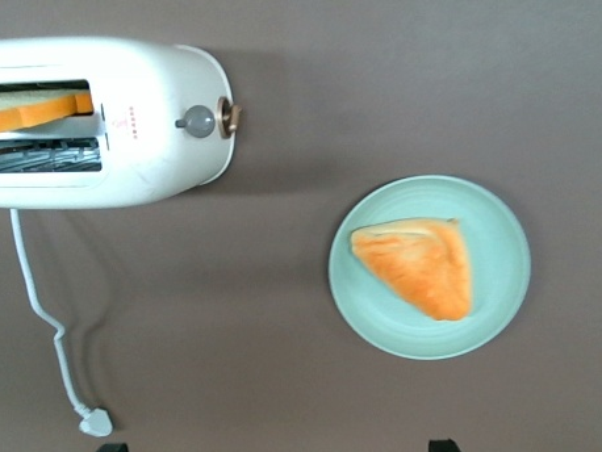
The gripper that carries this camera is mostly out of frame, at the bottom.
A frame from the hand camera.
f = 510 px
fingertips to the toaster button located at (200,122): 28.8 centimetres
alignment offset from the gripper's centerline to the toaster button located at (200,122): left: 7.9 centimetres, then up: 13.0 centimetres
